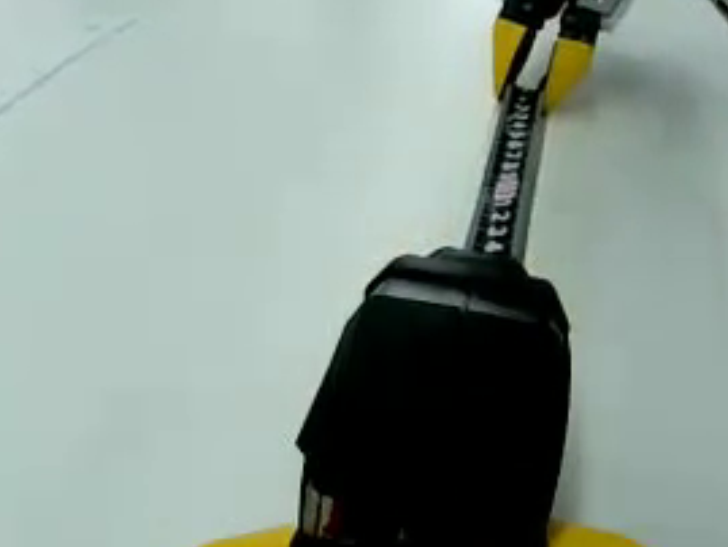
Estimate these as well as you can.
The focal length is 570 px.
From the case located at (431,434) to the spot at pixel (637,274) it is 17.9 centimeters.
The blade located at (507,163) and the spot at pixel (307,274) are 11.4 centimeters apart.
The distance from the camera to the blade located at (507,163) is 26.8 centimeters.
